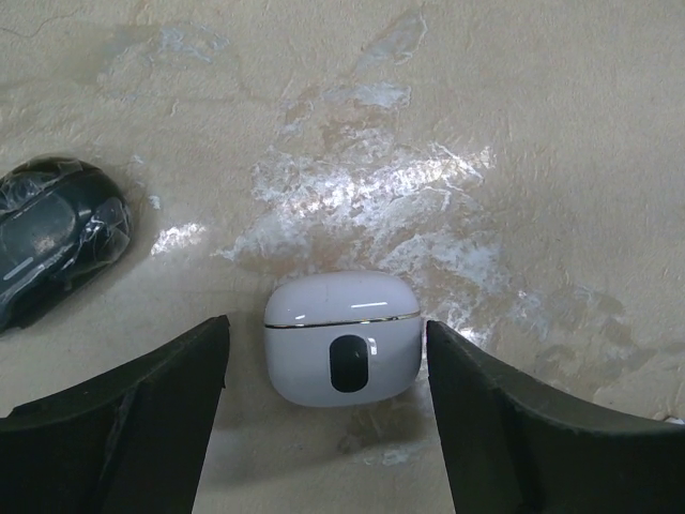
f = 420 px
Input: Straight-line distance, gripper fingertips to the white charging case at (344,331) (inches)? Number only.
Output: 0.7
